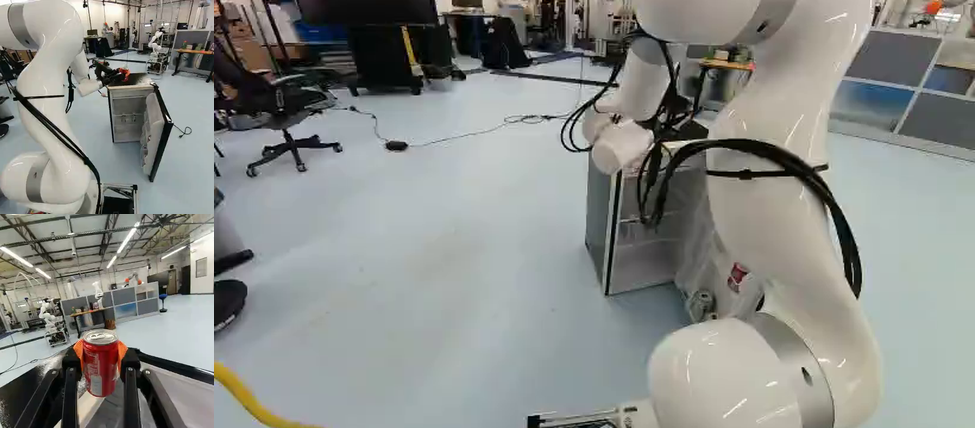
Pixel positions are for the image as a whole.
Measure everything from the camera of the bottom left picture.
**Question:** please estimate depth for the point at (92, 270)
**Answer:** 7.46 m.

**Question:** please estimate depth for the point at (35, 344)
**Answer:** 3.20 m.

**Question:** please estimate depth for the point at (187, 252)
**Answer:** 7.34 m.

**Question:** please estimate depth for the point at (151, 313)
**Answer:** 4.23 m.

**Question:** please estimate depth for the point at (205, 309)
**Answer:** 3.86 m.

